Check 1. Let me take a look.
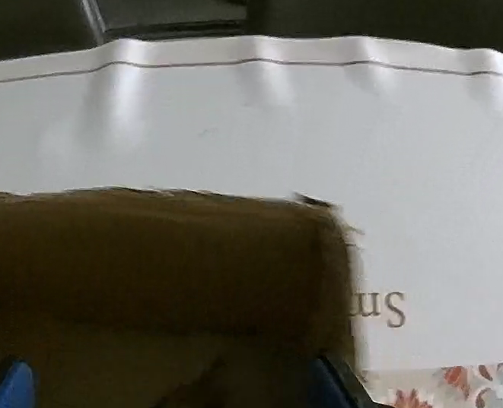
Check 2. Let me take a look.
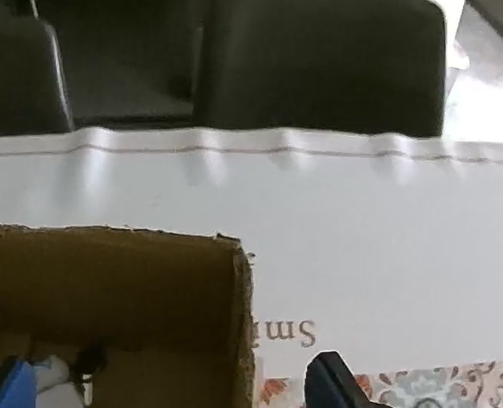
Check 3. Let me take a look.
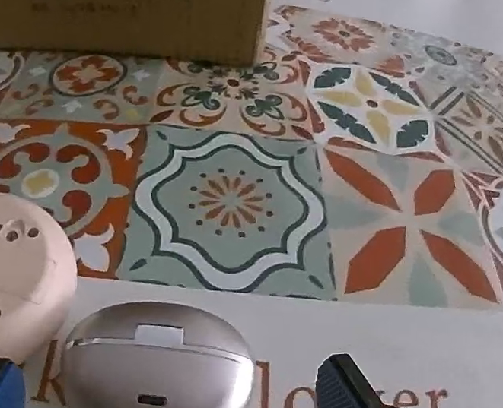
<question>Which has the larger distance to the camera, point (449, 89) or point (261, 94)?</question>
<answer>point (449, 89)</answer>
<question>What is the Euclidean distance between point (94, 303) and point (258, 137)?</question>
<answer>around 130 millimeters</answer>
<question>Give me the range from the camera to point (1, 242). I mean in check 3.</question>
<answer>around 145 millimeters</answer>
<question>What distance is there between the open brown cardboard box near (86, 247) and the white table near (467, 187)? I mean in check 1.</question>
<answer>around 284 millimeters</answer>
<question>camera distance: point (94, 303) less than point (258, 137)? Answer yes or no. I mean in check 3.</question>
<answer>yes</answer>
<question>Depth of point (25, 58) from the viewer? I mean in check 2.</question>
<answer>around 511 millimeters</answer>
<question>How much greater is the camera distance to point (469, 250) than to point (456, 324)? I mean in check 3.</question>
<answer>around 31 millimeters</answer>
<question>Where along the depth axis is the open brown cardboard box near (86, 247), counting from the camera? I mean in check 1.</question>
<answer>around 180 millimeters</answer>
